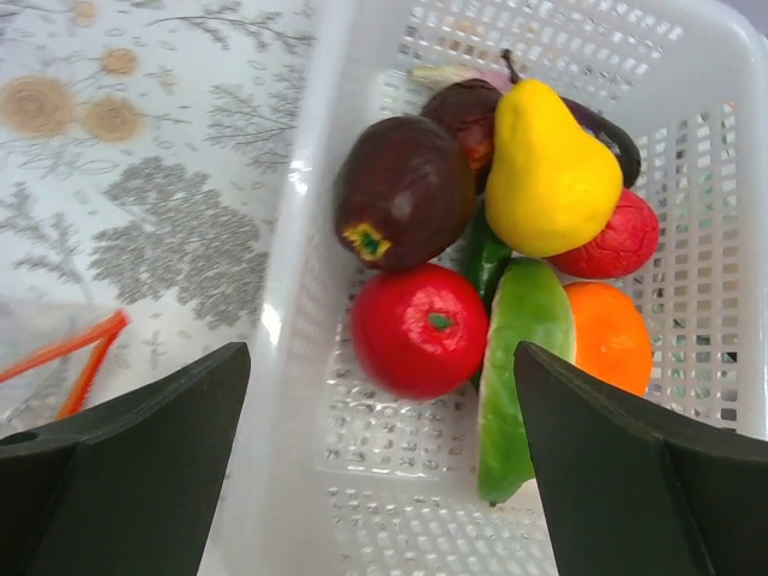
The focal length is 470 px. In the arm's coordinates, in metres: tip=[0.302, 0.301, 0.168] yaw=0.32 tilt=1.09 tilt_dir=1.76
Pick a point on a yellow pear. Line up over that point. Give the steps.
Yellow pear: pixel (550, 174)
Where the gripper would land: (325, 370)
Gap right in the picture ≈ 0.096 m
Gap up in the picture ≈ 0.093 m
Picture right, in the arm's axes = (cos(yaw), sin(yaw)) = (cos(0.32), sin(0.32)) = (0.949, 0.315)
Picture up, in the arm's axes = (-sin(yaw), cos(yaw)) = (-0.315, 0.949)
Move = gap right × picture right + gap up × picture up = 0.096 × (0.949, 0.315) + 0.093 × (-0.315, 0.949) = (0.062, 0.118) m
Target = tip + move = (0.302, 0.301) + (0.062, 0.118) = (0.364, 0.419) m
Distance to move = √(0.062² + 0.118²) = 0.133 m
Lined up before the move (within 0.02 m)? 0.133 ≥ 0.02, so no
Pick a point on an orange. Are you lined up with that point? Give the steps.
Orange: pixel (610, 336)
Where the gripper would land: (325, 370)
Gap right in the picture ≈ 0.159 m
Gap up in the picture ≈ 0.020 m
Picture right, in the arm's axes = (cos(yaw), sin(yaw)) = (cos(0.32), sin(0.32)) = (0.949, 0.315)
Picture up, in the arm's axes = (-sin(yaw), cos(yaw)) = (-0.315, 0.949)
Move = gap right × picture right + gap up × picture up = 0.159 × (0.949, 0.315) + 0.020 × (-0.315, 0.949) = (0.145, 0.069) m
Target = tip + move = (0.302, 0.301) + (0.145, 0.069) = (0.447, 0.370) m
Distance to move = √(0.145² + 0.069²) = 0.161 m
Lined up (within 0.02 m)? 0.161 ≥ 0.02, so no
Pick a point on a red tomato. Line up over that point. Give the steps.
Red tomato: pixel (420, 330)
Where the gripper would land: (325, 370)
Gap right in the picture ≈ 0.039 m
Gap up in the picture ≈ 0.019 m
Picture right, in the arm's axes = (cos(yaw), sin(yaw)) = (cos(0.32), sin(0.32)) = (0.949, 0.315)
Picture up, in the arm's axes = (-sin(yaw), cos(yaw)) = (-0.315, 0.949)
Move = gap right × picture right + gap up × picture up = 0.039 × (0.949, 0.315) + 0.019 × (-0.315, 0.949) = (0.031, 0.030) m
Target = tip + move = (0.302, 0.301) + (0.031, 0.030) = (0.333, 0.331) m
Distance to move = √(0.031² + 0.030²) = 0.043 m
Lined up before the move (within 0.02 m)? 0.043 ≥ 0.02, so no
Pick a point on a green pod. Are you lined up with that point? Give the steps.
Green pod: pixel (529, 310)
Where the gripper would land: (325, 370)
Gap right in the picture ≈ 0.099 m
Gap up in the picture ≈ 0.031 m
Picture right, in the arm's axes = (cos(yaw), sin(yaw)) = (cos(0.32), sin(0.32)) = (0.949, 0.315)
Picture up, in the arm's axes = (-sin(yaw), cos(yaw)) = (-0.315, 0.949)
Move = gap right × picture right + gap up × picture up = 0.099 × (0.949, 0.315) + 0.031 × (-0.315, 0.949) = (0.084, 0.061) m
Target = tip + move = (0.302, 0.301) + (0.084, 0.061) = (0.386, 0.362) m
Distance to move = √(0.084² + 0.061²) = 0.104 m
Lined up (within 0.02 m)? 0.104 ≥ 0.02, so no
